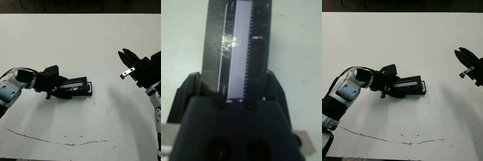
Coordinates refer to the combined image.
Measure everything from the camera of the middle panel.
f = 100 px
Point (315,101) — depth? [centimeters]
13.0 centimeters
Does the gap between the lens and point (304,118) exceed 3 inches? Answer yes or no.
Yes
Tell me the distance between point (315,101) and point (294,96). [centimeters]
2.6 centimeters
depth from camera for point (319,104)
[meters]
0.130 meters
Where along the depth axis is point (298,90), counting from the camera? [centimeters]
13.2 centimeters
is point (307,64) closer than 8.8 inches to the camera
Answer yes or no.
Yes
